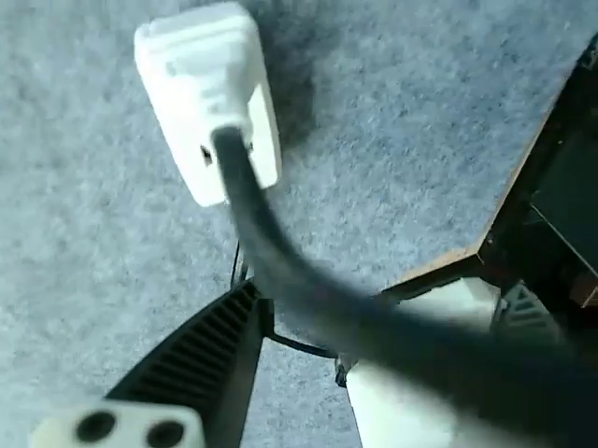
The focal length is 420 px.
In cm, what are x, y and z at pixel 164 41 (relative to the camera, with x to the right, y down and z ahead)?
(-3.2, -4.3, 10.1)

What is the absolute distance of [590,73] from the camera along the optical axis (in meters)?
0.14

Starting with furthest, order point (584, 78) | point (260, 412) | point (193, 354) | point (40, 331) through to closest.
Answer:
point (260, 412)
point (40, 331)
point (584, 78)
point (193, 354)

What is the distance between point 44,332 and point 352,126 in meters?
0.16

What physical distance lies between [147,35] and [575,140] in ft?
0.47

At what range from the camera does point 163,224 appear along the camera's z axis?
0.510ft

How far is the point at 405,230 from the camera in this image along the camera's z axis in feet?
0.57

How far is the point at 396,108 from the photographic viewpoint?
0.14 metres

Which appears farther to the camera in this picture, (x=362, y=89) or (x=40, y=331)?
(x=40, y=331)

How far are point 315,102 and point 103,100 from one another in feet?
0.21

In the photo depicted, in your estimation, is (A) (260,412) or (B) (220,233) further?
(A) (260,412)

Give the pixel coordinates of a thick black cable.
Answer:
(281, 270)

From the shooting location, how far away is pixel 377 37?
4.82 inches

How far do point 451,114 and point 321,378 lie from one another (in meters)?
0.16

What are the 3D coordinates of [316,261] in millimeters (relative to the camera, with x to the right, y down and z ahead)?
(8, 16, 178)

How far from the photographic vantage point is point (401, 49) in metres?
0.12

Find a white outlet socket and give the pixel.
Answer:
(207, 104)

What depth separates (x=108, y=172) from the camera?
13.9cm

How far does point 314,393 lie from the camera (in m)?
0.24
